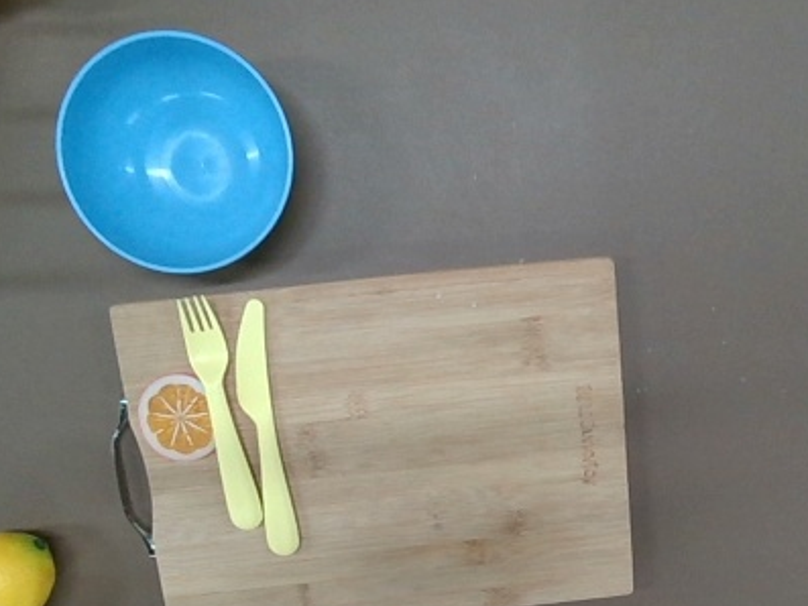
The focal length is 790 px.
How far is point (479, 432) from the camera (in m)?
0.533
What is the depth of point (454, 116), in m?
0.507
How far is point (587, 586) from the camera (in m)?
0.560
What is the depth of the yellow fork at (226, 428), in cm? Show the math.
Physical size ≈ 15.8 cm
Edge pixels: (194, 298), (252, 529)
Size in the image = √((252 - 194)² + (529 - 298)²) = 238 px
Distance from the camera = focal length · physical size / size in the image = 790 · 15.8 / 238 = 52.4 cm
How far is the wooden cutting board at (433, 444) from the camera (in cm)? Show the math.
Physical size ≈ 32.2 cm
Edge pixels: (146, 472), (623, 426)
Size in the image = √((623 - 146)² + (472 - 426)²) = 479 px
Distance from the camera = focal length · physical size / size in the image = 790 · 32.2 / 479 = 53.1 cm
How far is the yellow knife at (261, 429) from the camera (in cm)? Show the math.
Physical size ≈ 16.6 cm
Edge pixels: (243, 311), (282, 554)
Size in the image = √((282 - 243)² + (554 - 311)²) = 246 px
Distance from the camera = focal length · physical size / size in the image = 790 · 16.6 / 246 = 53.3 cm
